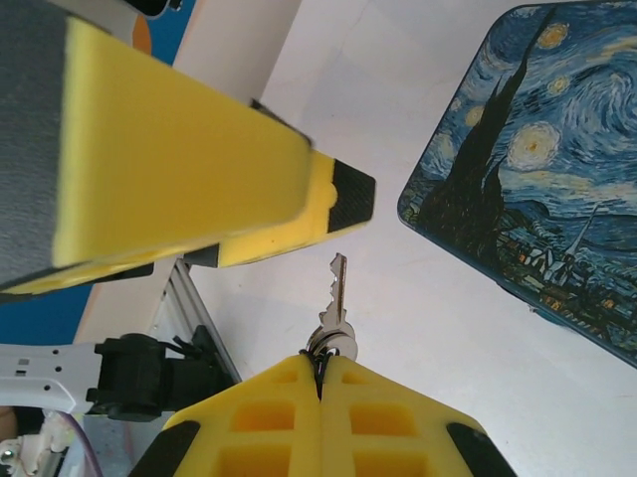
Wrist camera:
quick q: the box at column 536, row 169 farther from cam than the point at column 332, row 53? No
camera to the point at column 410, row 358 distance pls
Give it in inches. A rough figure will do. I'd say 11 in.
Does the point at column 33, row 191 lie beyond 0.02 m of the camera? Yes
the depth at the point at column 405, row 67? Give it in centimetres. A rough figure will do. Its depth is about 37 cm.
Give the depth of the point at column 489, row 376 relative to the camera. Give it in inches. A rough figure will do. 9 in or so.
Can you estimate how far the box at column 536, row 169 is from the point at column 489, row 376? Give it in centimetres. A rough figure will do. roughly 13 cm
